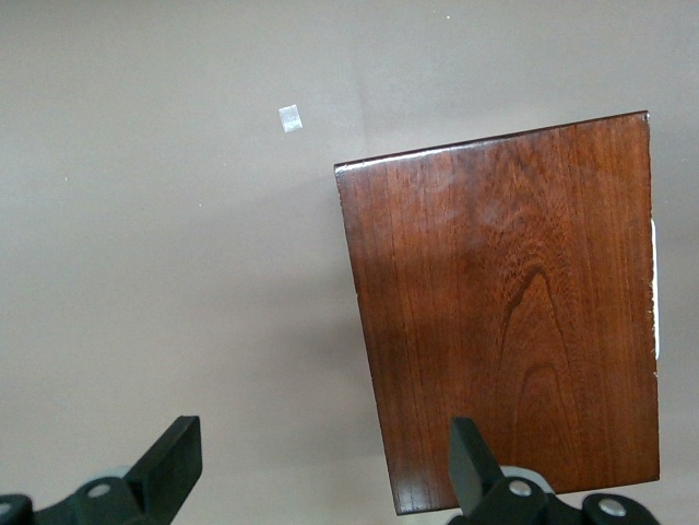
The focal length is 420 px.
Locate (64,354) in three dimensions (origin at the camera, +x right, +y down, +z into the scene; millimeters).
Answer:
(-423, 129, 616)

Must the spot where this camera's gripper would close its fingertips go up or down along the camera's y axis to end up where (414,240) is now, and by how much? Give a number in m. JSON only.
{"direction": "up", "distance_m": 0.085}

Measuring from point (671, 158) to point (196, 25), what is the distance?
0.623m

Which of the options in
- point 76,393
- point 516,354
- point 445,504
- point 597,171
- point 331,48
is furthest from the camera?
point 76,393

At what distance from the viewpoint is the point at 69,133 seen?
1.804ft

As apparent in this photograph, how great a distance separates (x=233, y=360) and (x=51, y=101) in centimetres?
41.6

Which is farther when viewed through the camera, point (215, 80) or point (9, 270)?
point (9, 270)

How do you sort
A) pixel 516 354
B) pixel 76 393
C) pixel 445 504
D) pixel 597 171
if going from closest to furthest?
pixel 597 171 → pixel 516 354 → pixel 445 504 → pixel 76 393

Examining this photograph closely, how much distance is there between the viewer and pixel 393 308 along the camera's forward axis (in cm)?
37.0

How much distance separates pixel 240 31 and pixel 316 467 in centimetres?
61.5

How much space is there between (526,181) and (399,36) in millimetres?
285

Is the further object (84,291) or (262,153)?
(84,291)

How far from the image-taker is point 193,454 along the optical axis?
5.75 inches

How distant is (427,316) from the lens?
37.0cm

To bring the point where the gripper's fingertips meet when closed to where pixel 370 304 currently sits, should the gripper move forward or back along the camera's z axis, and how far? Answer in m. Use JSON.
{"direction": "forward", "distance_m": 0.205}

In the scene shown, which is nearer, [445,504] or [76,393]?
[445,504]

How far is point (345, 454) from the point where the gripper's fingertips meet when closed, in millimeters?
522

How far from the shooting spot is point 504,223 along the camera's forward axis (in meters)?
0.353

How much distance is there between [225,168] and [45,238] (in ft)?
0.901

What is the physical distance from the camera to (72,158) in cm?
55.6

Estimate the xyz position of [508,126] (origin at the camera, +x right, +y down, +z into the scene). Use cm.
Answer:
(19.7, -17.9, 53.4)

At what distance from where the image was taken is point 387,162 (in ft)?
1.134

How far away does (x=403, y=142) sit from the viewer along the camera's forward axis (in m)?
0.542

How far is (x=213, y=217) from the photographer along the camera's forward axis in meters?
0.568

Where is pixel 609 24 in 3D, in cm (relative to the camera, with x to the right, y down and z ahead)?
(31.1, -29.3, 50.7)

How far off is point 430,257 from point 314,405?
35.8 centimetres

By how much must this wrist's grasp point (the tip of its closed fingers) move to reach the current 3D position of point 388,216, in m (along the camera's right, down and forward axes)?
(0.040, -0.105, 0.189)
